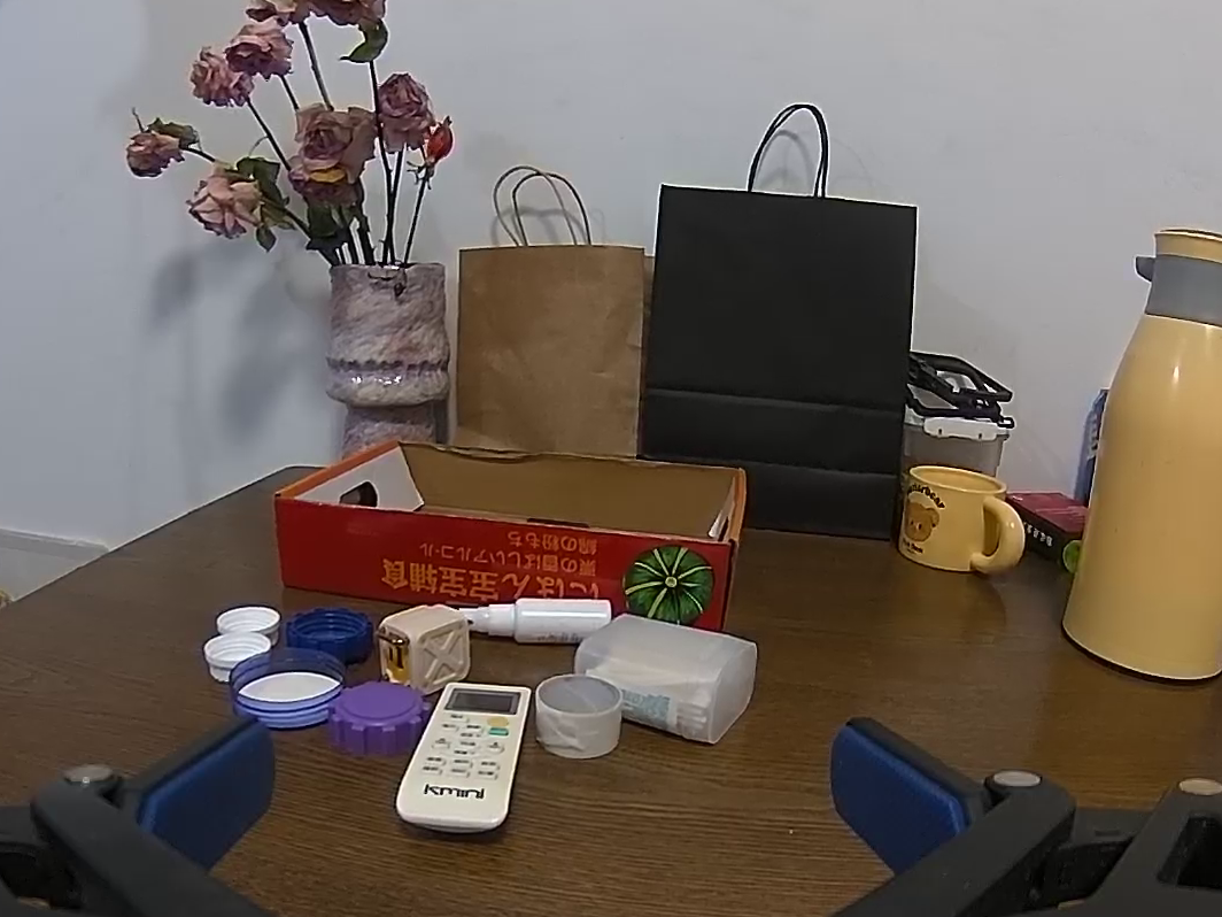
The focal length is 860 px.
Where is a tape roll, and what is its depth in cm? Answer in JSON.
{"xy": [580, 713], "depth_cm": 43.3}
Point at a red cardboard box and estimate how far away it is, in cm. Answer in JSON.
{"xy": [509, 572], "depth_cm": 57.7}
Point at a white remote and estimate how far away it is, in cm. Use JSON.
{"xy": [465, 756], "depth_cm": 37.7}
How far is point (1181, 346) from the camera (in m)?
0.46
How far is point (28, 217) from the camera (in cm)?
103.8
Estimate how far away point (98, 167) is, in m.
0.99
